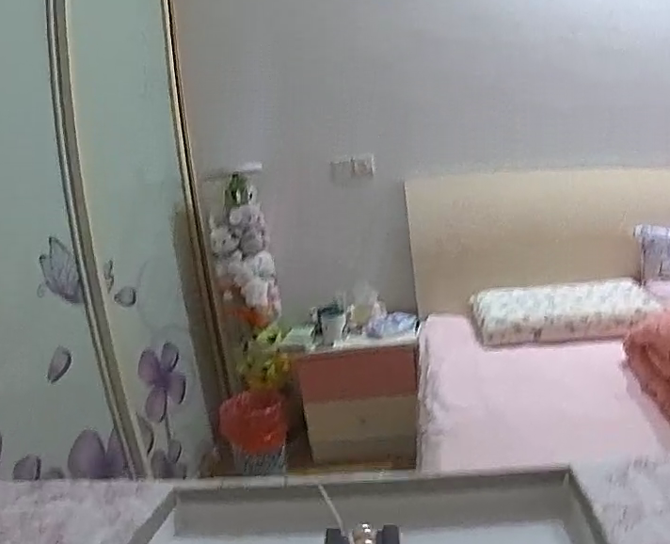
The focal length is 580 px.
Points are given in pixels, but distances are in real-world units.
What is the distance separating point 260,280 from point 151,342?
0.502 metres

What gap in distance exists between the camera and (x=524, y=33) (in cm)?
218.3

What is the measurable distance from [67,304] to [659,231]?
2.102 metres

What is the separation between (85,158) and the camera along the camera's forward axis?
165.5cm

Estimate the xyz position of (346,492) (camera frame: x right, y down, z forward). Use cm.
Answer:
(0.9, 17.0, 42.4)

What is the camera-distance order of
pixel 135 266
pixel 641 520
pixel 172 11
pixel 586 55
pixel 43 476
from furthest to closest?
pixel 172 11 → pixel 586 55 → pixel 135 266 → pixel 43 476 → pixel 641 520

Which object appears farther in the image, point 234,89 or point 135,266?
point 234,89

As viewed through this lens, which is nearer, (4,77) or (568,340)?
(4,77)

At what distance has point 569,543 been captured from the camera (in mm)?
343

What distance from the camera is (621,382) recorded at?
1401mm

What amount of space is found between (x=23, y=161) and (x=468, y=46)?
1707 millimetres

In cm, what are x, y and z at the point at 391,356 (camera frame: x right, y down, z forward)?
(20.4, 30.0, 205.3)

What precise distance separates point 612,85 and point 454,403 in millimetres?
1593

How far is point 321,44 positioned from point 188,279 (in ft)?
3.660

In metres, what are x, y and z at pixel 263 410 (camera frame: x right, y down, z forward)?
(-0.266, 0.508, 2.090)

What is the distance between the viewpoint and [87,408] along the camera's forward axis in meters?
1.533

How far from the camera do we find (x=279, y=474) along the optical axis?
208.4 cm

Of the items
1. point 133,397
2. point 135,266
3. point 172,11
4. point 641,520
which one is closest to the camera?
point 641,520

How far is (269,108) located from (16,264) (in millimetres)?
1343

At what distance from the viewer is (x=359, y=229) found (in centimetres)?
238.3

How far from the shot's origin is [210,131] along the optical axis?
2.421 m

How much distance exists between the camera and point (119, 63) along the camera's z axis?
1921mm

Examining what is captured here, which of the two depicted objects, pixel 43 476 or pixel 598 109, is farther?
pixel 598 109
